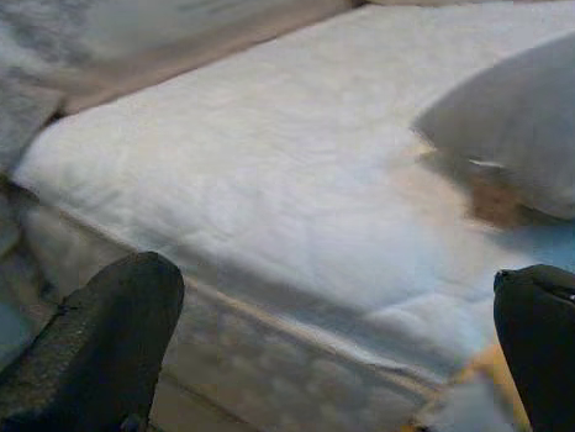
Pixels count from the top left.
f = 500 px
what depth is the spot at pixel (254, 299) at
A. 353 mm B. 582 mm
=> B
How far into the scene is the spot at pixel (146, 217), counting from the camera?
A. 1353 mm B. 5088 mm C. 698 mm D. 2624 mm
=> C
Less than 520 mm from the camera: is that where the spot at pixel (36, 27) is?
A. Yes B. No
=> B
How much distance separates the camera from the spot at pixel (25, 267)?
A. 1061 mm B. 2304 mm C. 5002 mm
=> A
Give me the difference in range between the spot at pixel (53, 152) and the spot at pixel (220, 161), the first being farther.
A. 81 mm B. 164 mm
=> B
